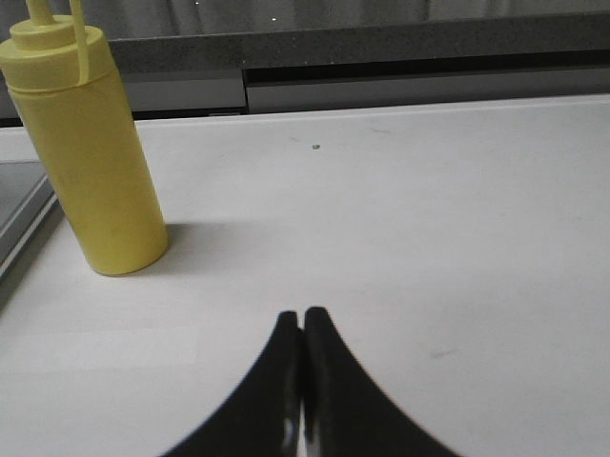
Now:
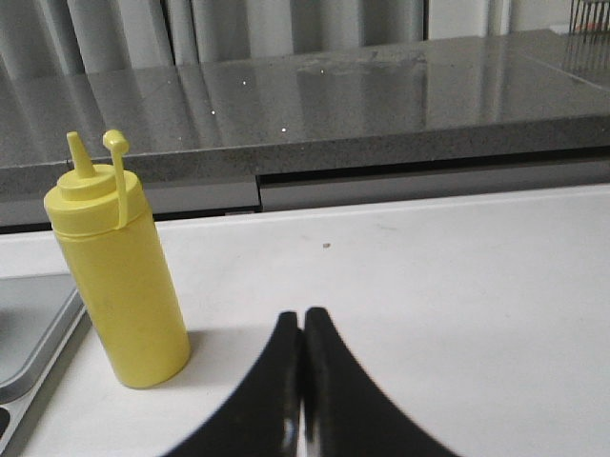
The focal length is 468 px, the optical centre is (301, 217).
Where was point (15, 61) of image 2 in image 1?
out of view
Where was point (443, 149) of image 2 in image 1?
[447, 45]
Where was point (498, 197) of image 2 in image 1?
[500, 103]
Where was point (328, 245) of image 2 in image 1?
[317, 146]
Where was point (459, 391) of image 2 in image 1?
[450, 283]
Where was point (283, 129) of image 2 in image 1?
[273, 19]
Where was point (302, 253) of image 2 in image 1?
[290, 153]
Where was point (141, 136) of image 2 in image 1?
[117, 23]
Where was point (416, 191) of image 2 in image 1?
[415, 96]
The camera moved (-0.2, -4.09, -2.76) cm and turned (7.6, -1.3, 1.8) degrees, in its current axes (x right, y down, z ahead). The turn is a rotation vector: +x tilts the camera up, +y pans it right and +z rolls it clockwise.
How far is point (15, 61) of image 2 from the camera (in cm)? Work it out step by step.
Same point in image 1: out of view, so can't triangulate
Estimated depth ≈ 112.8 cm
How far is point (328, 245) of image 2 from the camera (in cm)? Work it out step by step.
Same point in image 1: (317, 146)
Lens distortion: small
Without the rotation = (317, 146) rotated by (-7.6, 1.3, -1.8) degrees = (326, 208)
Parallax in y = 208 − 245 = -37 px
Pixels from centre = 208 − 217 = -9 px
Depth = (focal length × move down − pixels from centre × move ahead) ÷ parallax = (468 × (-4.09) − (-9) × (-2.76)) ÷ (-37) = (-1914.12 − 24.84) ÷ (-37) = -1938.96 ÷ (-37) = 52.4 cm
